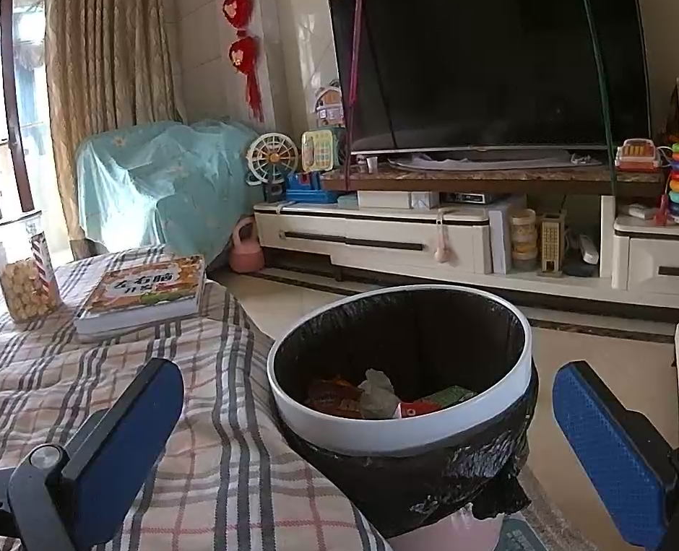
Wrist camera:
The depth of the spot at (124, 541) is 21 cm.
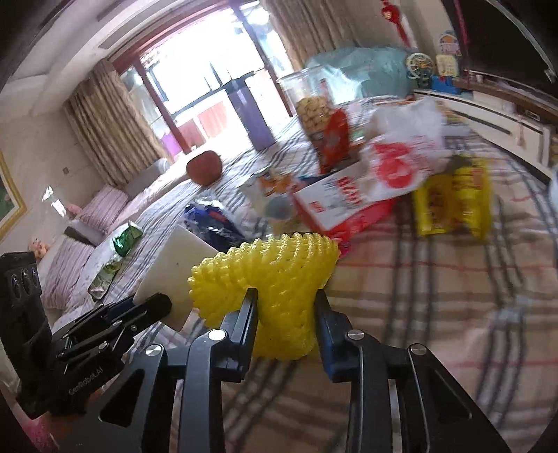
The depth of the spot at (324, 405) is 10 cm.
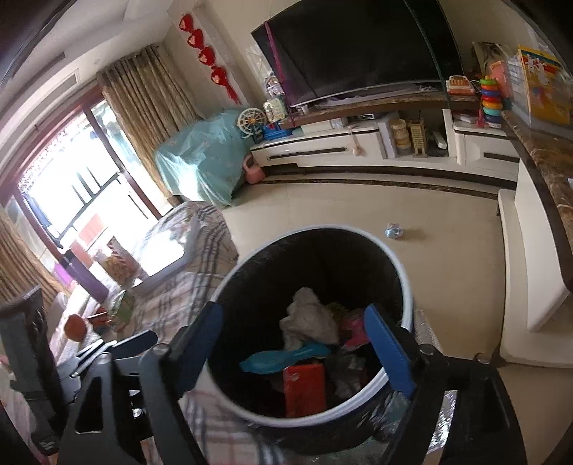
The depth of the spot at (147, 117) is 183 cm.
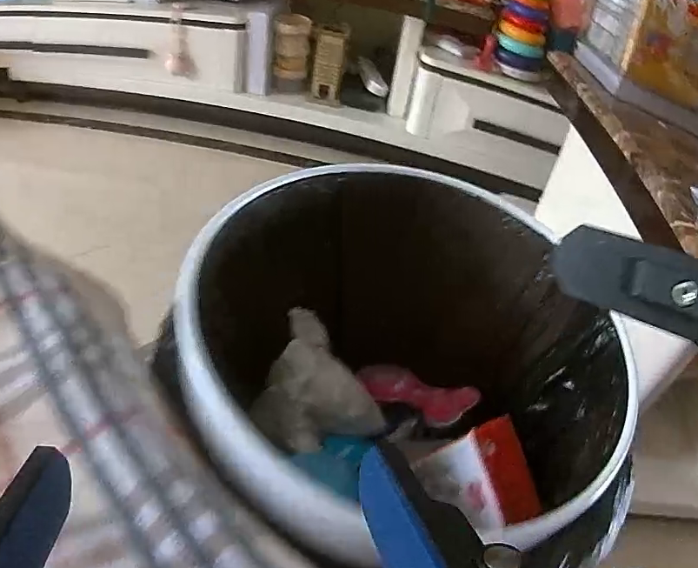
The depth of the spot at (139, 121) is 132 cm.
